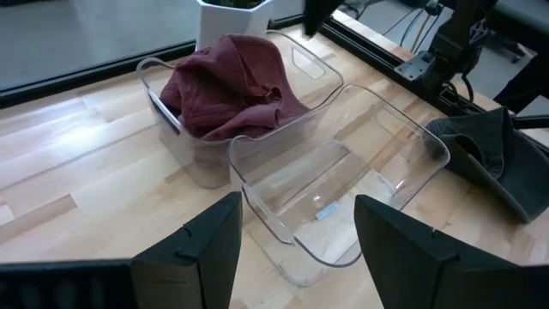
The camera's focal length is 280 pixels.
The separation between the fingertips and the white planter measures 15.8 inches.
